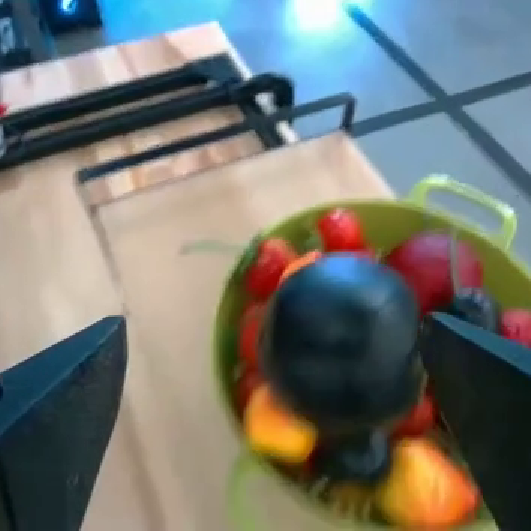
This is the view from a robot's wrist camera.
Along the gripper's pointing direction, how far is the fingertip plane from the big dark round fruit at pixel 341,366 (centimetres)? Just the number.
3.3
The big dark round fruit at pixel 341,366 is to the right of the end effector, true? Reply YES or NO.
YES
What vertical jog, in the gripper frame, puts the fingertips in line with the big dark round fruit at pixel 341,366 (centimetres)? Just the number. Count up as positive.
-2.8
